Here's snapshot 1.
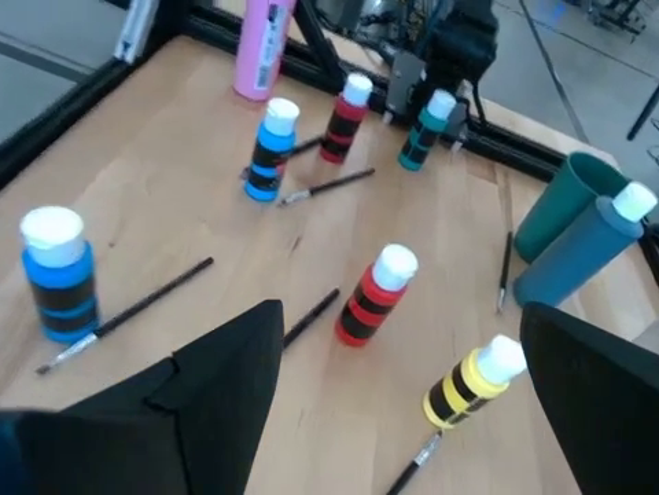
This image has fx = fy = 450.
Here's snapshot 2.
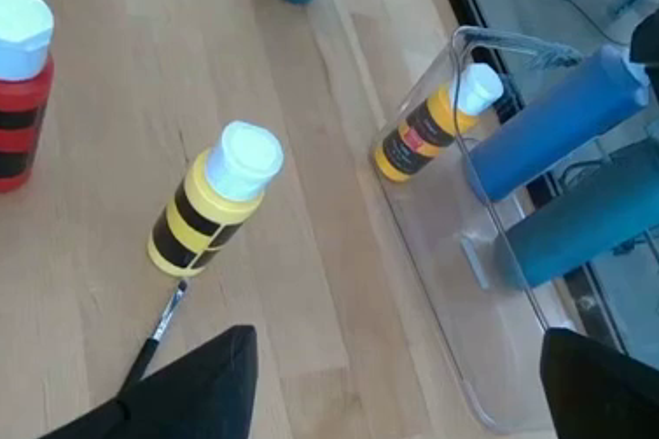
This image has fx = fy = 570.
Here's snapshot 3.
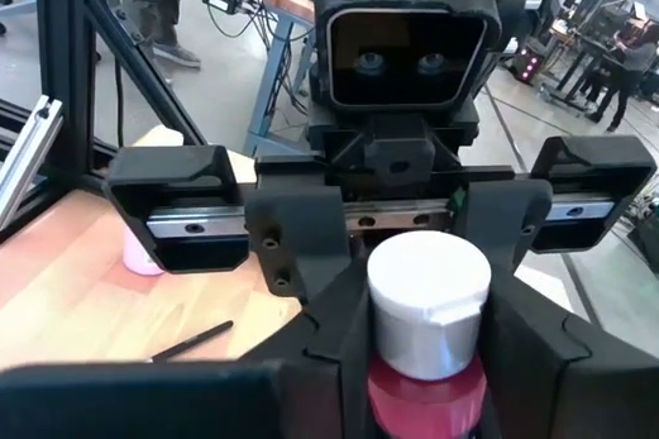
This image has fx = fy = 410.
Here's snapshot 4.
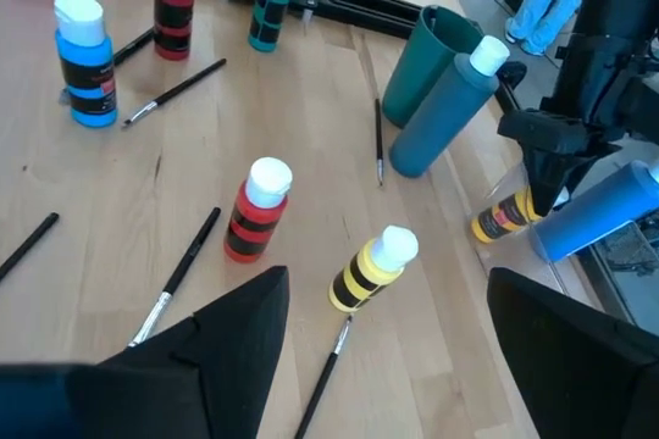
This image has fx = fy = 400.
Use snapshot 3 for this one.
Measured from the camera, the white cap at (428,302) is 0.081 metres away.
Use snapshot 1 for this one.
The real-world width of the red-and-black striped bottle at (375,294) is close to 0.030 metres.
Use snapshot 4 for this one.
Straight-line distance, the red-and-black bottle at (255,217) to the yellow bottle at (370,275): 0.089 metres.
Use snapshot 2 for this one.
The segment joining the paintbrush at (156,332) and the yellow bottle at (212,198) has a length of 0.078 metres.
